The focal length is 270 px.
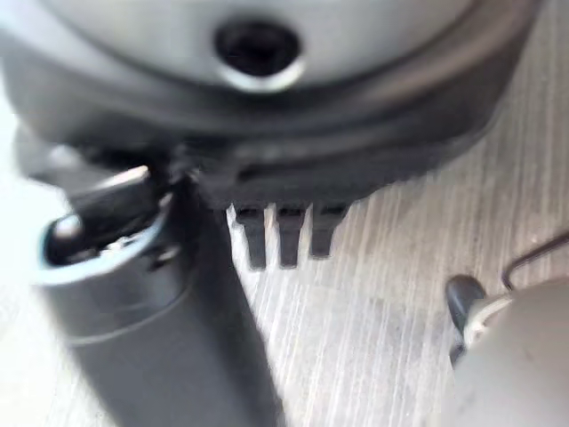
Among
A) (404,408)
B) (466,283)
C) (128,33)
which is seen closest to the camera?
(128,33)

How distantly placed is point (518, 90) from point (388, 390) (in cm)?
65.3

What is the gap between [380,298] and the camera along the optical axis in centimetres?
55.0

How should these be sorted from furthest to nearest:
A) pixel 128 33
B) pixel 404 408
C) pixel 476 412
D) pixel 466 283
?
1. pixel 404 408
2. pixel 466 283
3. pixel 476 412
4. pixel 128 33

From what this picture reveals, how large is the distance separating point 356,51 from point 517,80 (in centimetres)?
73.4

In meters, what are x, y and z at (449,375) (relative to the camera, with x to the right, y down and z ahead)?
(0.302, 0.279, 0.489)

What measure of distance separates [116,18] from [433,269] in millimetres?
601

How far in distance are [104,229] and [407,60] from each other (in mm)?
58

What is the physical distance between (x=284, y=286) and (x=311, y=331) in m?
0.109

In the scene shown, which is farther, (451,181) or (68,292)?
(451,181)

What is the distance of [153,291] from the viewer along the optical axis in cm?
5.1

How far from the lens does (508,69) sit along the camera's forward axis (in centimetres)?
5.8

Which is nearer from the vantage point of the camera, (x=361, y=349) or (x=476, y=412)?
(x=476, y=412)

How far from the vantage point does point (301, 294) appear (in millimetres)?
576

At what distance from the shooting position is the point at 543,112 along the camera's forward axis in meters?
0.518

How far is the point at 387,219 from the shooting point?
1.882ft

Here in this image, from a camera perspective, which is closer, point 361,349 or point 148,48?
point 148,48

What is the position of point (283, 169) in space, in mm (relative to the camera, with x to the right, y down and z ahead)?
(0, -11, 54)

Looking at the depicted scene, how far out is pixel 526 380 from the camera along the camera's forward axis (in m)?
0.090

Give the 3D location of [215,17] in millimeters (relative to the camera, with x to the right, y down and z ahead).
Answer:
(-10, -29, 38)

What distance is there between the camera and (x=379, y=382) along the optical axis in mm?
525

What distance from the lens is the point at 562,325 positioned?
0.094 m

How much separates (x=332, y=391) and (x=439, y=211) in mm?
428
